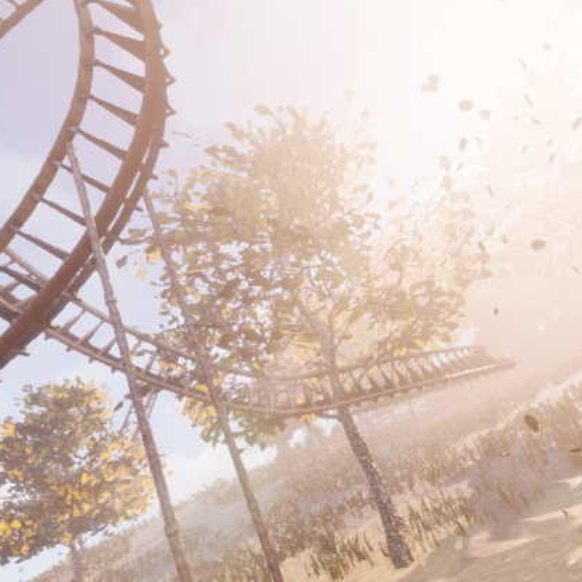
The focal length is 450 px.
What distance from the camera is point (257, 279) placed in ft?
51.7

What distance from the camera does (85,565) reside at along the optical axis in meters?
49.1

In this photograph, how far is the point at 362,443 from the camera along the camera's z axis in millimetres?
18622

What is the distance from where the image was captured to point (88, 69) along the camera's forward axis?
33.7ft

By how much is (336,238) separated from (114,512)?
23.6 meters

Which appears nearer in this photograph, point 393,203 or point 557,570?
point 557,570

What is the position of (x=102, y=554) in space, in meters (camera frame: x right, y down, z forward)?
(-20.89, 29.51, 50.57)

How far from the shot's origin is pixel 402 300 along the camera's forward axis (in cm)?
1691

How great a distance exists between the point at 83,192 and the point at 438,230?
1397cm

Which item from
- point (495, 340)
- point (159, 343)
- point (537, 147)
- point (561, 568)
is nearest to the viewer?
point (561, 568)

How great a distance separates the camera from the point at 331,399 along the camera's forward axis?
19.5 m

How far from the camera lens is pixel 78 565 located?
2985cm

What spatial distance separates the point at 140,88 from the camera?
10.8 metres

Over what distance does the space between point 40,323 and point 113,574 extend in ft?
127

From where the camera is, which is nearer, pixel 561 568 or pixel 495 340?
pixel 561 568

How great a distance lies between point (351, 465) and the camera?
4134 cm

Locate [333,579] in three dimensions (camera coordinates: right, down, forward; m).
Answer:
(1.78, 11.93, 17.95)

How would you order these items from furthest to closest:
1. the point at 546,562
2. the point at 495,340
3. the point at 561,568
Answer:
the point at 495,340, the point at 546,562, the point at 561,568

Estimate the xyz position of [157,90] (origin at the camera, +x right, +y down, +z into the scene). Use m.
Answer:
(-2.96, -4.48, 10.62)

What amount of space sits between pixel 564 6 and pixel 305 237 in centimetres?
5180

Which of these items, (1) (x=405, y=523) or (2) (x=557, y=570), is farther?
(1) (x=405, y=523)

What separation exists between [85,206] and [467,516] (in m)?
17.4

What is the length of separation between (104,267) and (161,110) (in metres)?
5.41
